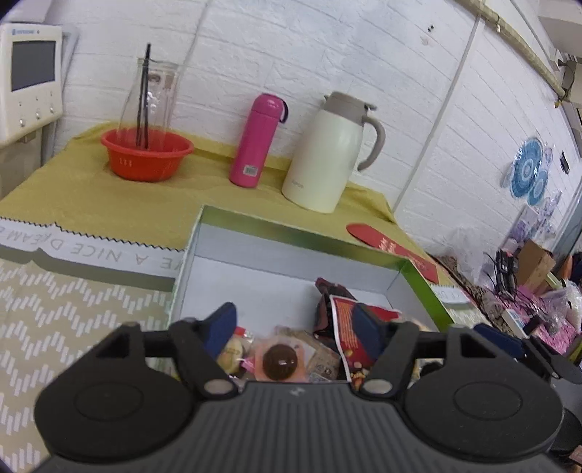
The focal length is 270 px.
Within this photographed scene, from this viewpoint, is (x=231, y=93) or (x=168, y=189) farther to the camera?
(x=231, y=93)

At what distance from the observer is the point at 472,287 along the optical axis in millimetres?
782

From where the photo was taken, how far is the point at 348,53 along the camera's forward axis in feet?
1.672

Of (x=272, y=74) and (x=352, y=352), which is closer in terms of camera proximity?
(x=352, y=352)

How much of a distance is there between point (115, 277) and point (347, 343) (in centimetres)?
23.2

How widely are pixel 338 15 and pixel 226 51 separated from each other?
0.875 ft

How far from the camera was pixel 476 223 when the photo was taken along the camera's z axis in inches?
38.01

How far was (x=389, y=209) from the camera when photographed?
2.570 ft

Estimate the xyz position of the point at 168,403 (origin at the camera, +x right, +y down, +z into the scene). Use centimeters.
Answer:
(-3.0, 3.7, 4.8)

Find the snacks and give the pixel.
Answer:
[280, 358]

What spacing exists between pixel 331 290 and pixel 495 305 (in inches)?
30.43

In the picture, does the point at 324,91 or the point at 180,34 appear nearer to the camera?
the point at 180,34

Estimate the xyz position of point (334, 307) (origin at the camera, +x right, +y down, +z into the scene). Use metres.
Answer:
(0.033, 0.063, 0.258)

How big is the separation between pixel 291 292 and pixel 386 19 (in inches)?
25.98

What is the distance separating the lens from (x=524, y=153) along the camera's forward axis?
833mm

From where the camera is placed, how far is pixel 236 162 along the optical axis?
53.2 cm

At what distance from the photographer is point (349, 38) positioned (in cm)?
48.8

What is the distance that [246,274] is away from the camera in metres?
0.309
